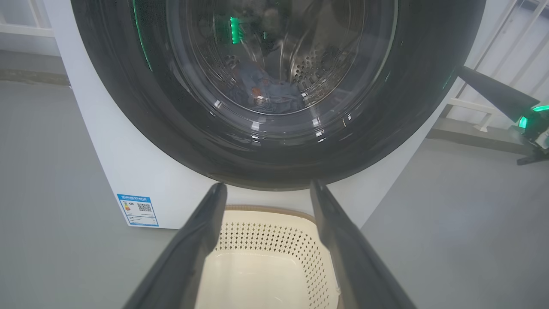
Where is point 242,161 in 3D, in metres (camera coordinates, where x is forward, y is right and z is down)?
(0.344, -0.051, 0.019)

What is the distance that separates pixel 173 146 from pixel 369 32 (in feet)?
1.080

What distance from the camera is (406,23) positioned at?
25.2cm

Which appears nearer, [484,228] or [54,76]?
[484,228]

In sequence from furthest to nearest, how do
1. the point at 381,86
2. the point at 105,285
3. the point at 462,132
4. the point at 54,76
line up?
the point at 462,132
the point at 54,76
the point at 105,285
the point at 381,86

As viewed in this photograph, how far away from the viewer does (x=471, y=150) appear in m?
1.183

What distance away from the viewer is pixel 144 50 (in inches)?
9.98

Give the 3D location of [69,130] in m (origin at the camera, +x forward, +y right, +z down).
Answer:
(0.745, -0.761, -0.074)

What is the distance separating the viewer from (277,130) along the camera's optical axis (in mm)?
359

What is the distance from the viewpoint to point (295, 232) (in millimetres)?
470

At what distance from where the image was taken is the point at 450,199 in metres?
0.795

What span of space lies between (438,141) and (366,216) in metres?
1.084

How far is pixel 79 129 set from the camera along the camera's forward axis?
75.2cm

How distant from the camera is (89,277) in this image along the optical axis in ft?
1.288

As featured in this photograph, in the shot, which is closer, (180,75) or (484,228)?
(180,75)

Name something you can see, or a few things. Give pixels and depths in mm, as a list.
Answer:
- washing machine (128, 171): 380 mm

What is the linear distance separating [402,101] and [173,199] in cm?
44.8

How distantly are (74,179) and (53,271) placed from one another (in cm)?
28.1
